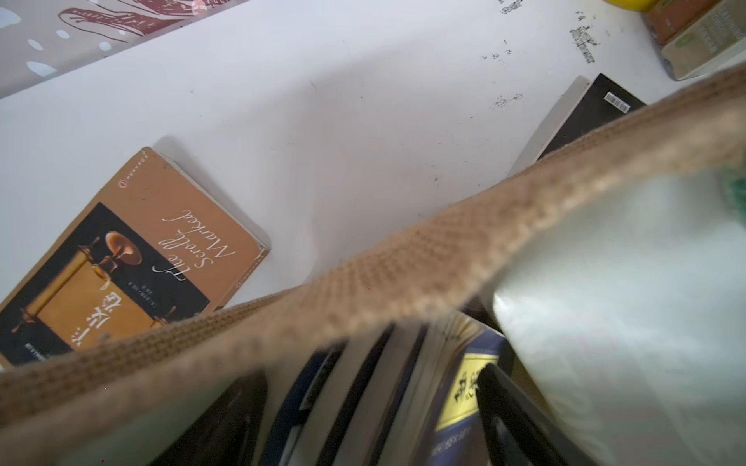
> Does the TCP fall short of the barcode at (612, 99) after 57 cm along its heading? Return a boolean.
false
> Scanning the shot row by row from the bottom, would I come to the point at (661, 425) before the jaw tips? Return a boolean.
true
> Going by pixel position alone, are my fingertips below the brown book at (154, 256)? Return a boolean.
true
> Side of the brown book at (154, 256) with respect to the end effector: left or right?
left
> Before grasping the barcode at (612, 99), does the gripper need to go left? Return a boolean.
false
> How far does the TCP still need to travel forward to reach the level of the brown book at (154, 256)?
approx. 14.1 cm
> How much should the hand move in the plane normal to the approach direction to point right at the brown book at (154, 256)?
20.0 cm left; 4.3 cm down
